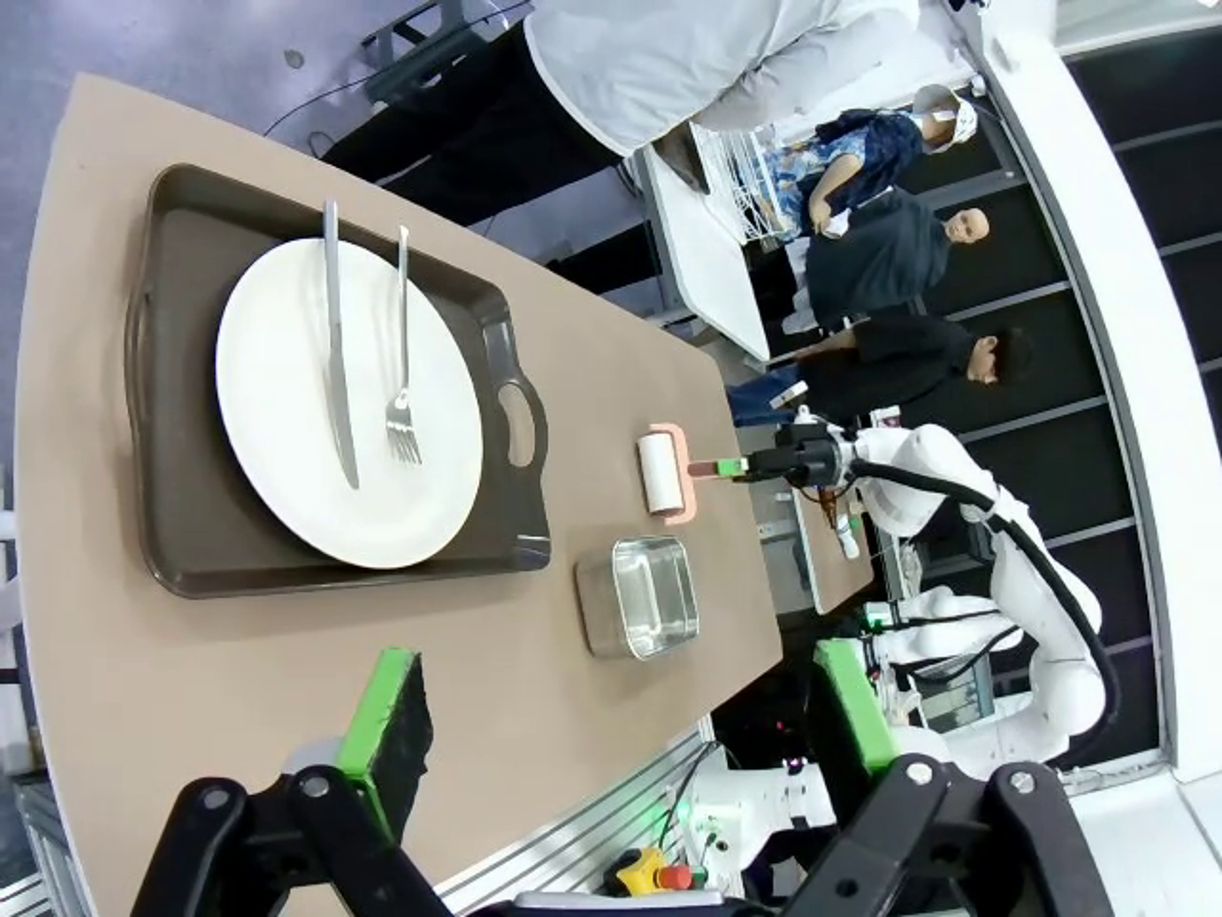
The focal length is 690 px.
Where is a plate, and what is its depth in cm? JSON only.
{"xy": [405, 514], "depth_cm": 50.5}
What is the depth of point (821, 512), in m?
2.39
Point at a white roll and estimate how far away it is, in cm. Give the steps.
Location: (659, 467)
Endpoints: (654, 434), (666, 510)
Span in the image = √((666 − 654)² + (510 − 434)²) = 77 px
True span ≈ 9.8 cm
Depth = focal length × true span ÷ span in the image = 690 × 9.8 ÷ 77 = 87.8 cm
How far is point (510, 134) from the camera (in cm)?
108.0
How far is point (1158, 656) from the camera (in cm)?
320.8
